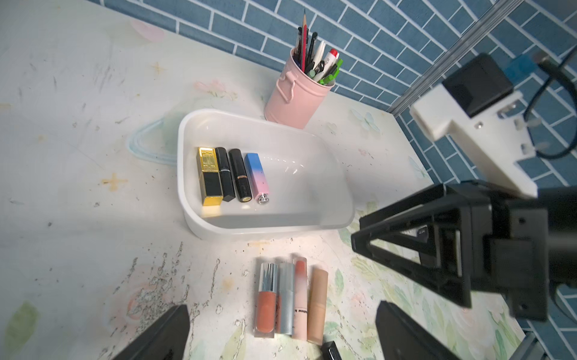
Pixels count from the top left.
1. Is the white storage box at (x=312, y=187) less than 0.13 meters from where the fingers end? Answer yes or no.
no
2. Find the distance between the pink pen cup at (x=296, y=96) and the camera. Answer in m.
0.352
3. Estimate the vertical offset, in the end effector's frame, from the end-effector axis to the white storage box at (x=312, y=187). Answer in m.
0.076 down
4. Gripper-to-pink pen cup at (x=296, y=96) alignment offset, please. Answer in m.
0.025 right, 0.069 up
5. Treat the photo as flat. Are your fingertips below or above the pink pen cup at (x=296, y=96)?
below
